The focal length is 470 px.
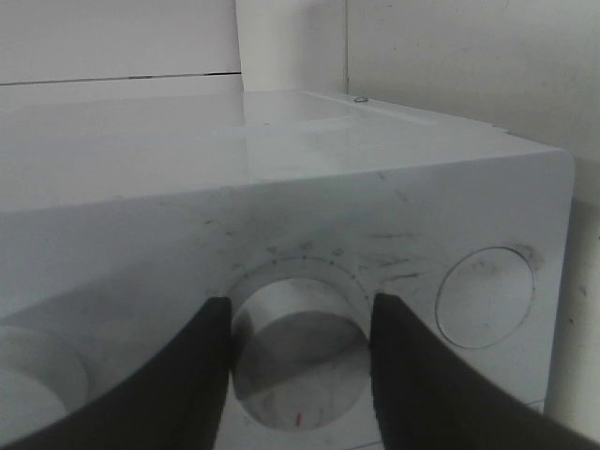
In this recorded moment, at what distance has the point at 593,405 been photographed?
0.172 meters

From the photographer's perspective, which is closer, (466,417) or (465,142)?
(466,417)

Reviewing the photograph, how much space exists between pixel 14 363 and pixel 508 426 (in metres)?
0.098

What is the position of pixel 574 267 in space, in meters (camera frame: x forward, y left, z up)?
(0.174, -0.101, -0.022)

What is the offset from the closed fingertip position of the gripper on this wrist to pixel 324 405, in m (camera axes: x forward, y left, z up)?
(0.003, -0.006, -0.021)

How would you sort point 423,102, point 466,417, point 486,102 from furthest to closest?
point 423,102 → point 486,102 → point 466,417

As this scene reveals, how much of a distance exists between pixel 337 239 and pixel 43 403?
0.080m

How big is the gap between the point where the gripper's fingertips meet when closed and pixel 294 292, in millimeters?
9

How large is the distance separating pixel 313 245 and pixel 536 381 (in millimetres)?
101

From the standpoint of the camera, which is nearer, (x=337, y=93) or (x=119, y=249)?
(x=119, y=249)

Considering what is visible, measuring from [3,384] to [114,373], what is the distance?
0.028m

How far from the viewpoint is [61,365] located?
11.2 cm

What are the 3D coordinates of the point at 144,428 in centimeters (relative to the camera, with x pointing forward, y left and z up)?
(6.3, 2.1, -3.0)

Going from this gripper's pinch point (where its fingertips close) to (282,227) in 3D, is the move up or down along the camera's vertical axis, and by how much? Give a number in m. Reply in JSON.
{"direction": "up", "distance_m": 0.026}

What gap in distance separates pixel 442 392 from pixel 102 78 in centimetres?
89.7

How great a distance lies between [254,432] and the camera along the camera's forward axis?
0.142 metres

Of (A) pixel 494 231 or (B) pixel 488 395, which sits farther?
(A) pixel 494 231

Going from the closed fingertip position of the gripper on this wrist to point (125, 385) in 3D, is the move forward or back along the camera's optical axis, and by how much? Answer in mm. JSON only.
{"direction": "back", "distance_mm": 44}

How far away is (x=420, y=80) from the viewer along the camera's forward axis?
0.269m

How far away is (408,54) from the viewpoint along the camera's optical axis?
279 mm

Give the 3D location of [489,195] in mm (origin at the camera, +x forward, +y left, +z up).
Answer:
(140, -57, 3)

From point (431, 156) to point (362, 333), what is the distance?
58mm

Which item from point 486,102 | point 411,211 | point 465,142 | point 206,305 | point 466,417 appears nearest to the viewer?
point 466,417

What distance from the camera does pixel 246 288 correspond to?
0.128 meters

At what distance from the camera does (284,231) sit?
0.414 feet

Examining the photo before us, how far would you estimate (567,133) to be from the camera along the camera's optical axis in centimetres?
17.0

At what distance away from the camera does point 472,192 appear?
13.9 cm
